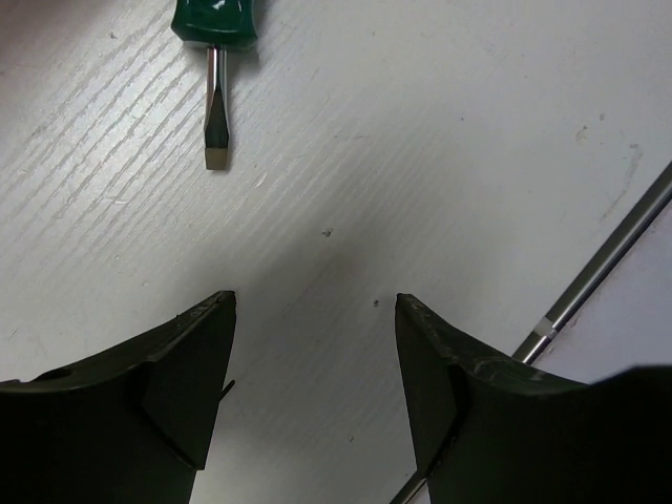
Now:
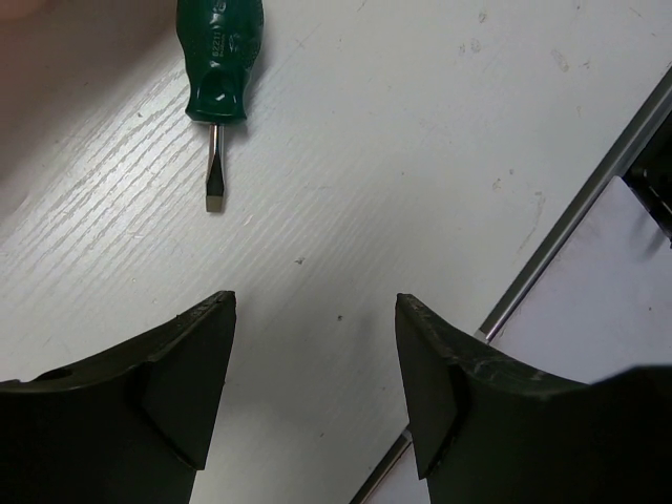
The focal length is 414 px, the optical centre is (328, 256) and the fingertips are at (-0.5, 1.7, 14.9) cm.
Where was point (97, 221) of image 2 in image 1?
[65, 181]
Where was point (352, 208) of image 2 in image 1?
[395, 164]
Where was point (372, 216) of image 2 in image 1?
[421, 174]
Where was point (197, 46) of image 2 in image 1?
out of view
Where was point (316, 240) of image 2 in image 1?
[349, 206]
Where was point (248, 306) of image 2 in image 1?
[261, 289]
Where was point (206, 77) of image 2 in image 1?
out of view
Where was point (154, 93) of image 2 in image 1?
[131, 6]
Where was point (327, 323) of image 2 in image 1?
[360, 310]
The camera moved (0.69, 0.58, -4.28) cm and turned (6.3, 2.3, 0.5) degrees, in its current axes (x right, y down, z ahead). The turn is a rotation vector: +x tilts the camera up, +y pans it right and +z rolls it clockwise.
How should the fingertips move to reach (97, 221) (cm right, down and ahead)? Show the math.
Same point in image 1: (65, 181)
Lens distortion: small
With the camera's turn undone = (65, 181) rotated by (-6.3, -2.3, -0.5) degrees = (44, 228)
Shift in x = 44 - 97 = -53 px
Pixels from centre = 44 - 328 = -284 px
Depth = (focal length * move right - pixels from centre * move ahead) / shift = (414 * 0.69 - (-284) * (-4.28)) / (-53) = (285.66 - 1215.52) / (-53) = -929.86 / (-53) = 17.5 cm
Right of the camera = (x - centre x) * depth / focal length = (97 - 328) * 17.5 / 414 = -9.8 cm
Down from the camera = (y - centre y) * depth / focal length = (221 - 256) * 17.5 / 414 = -1.5 cm
Offset = (right, down, depth) - fingertips = (-9.8, -1.5, 17.5) - (-0.5, 1.7, 14.9) = (-9.3, -3.2, 2.6) cm
Is that point where the fingertips would close? no
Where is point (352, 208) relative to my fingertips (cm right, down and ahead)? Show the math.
Same point in image 1: (395, 164)
Lens distortion: small
With the camera's turn undone = (395, 164) rotated by (-6.3, -2.3, -0.5) degrees = (376, 211)
Shift in x = 376 - 352 = 24 px
Pixels from centre = 376 - 328 = 48 px
Depth = (focal length * move right - pixels from centre * move ahead) / shift = (414 * 0.69 - 48 * (-4.28)) / 24 = (285.66 - (-205.44)) / 24 = 491.1 / 24 = 20.5 cm
Right of the camera = (x - centre x) * depth / focal length = (352 - 328) * 20.5 / 414 = 1.2 cm
Down from the camera = (y - centre y) * depth / focal length = (208 - 256) * 20.5 / 414 = -2.4 cm
Offset = (right, down, depth) - fingertips = (1.2, -2.4, 20.5) - (-0.5, 1.7, 14.9) = (1.7, -4.1, 5.6) cm
Is that point where the fingertips would close? no
